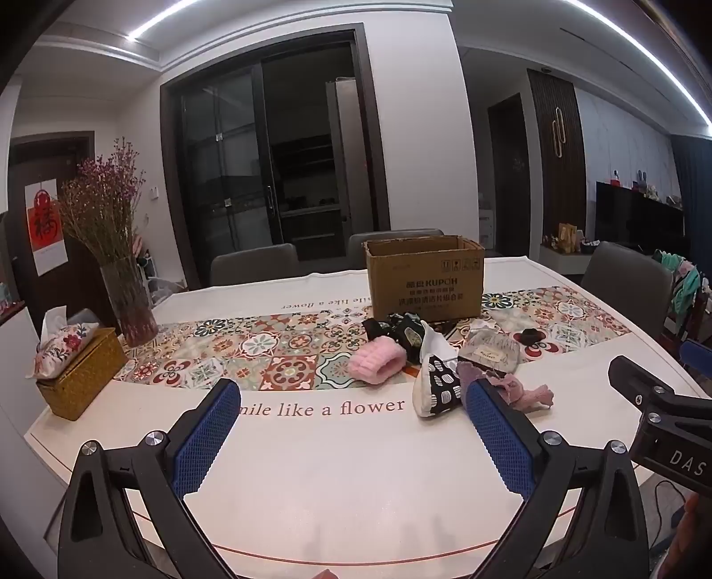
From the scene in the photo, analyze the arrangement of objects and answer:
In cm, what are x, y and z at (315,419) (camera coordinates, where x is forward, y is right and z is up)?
(35.2, -5.2, -16.1)

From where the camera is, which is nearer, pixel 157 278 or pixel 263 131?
pixel 263 131

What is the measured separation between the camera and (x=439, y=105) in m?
1.305

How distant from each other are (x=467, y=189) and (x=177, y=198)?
81.03 inches

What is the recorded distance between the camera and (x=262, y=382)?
0.438m

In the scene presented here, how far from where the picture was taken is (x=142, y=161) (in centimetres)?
144.8

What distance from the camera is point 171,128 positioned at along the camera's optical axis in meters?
1.413

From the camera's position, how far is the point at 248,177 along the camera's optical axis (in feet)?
5.420

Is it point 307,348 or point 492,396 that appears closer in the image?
point 492,396

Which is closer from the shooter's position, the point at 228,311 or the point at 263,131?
the point at 228,311

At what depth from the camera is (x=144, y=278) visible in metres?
1.663

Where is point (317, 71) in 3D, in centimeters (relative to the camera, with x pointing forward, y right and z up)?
(211.4, -38.0, 244.4)

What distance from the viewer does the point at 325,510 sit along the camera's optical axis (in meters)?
0.225

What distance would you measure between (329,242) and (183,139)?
2416mm

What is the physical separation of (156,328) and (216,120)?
1657 millimetres

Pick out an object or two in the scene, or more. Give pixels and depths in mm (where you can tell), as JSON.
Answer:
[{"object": "black-and-white patterned pouch", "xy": [438, 388], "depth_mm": 325}, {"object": "grey-green pouch", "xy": [492, 354], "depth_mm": 409}, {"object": "table", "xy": [312, 468], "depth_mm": 278}, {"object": "woven tissue box", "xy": [76, 370]}, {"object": "open cardboard box", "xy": [425, 276], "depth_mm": 507}, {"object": "pink fluffy band", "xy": [376, 365]}]

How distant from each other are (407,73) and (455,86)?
1.021 feet

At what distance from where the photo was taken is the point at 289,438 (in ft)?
1.062
